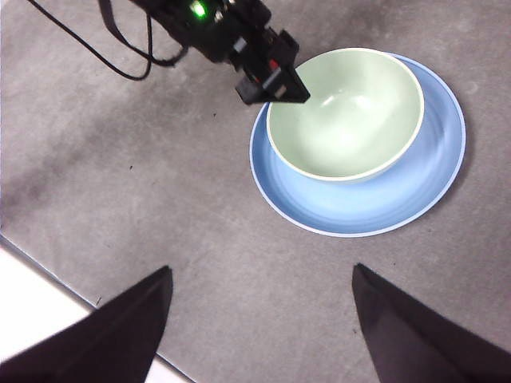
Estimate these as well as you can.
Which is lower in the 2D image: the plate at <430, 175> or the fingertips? The fingertips are lower in the 2D image.
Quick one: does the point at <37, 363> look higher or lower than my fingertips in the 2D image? In the 2D image, the point at <37, 363> appears lower than the fingertips.
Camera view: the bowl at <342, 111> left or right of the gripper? Going by the photo, right.
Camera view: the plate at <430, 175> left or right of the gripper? Going by the photo, right.
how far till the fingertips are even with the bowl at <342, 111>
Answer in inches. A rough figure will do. That'd be 11in.
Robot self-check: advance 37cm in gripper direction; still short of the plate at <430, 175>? nope
